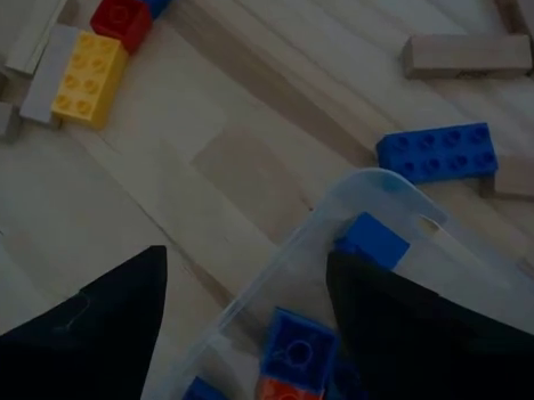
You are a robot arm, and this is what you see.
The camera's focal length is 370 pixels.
If your gaze crosses the photo side to side and lands on the small red block at x=120, y=22 later than the small blue brick at x=439, y=154, which edge is it heading toward, right or left?
left
Which piece, left or right, would the small blue brick at x=439, y=154 land in if the picture were sliced top to bottom at a point between the small blue brick at x=439, y=154 and the yellow brick at x=97, y=62?
right
If the small red block at x=120, y=22 were moved to the opposite side of the gripper, would it then be to the left of the gripper from the camera's view?
no
From the camera's view, which side of the yellow brick at x=97, y=62, left or right, is nearer to the gripper?
right
